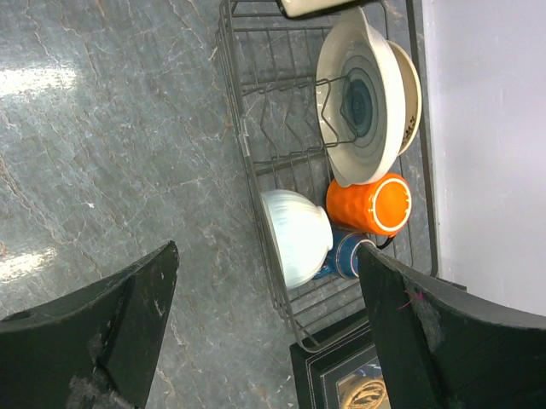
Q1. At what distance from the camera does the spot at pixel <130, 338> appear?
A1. 3.9 inches

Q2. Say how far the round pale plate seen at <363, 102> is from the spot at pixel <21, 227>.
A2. 15.2 inches

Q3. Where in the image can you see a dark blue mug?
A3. <345, 256>

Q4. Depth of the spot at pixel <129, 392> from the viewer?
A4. 3.8 inches

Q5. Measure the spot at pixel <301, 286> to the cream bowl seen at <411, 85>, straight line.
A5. 12.3 inches

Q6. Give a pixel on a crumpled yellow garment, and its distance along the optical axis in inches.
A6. I can't tell, because I don't see any crumpled yellow garment.

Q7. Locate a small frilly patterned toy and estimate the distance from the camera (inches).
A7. I'd need a view that shows the small frilly patterned toy, and this one doesn't.

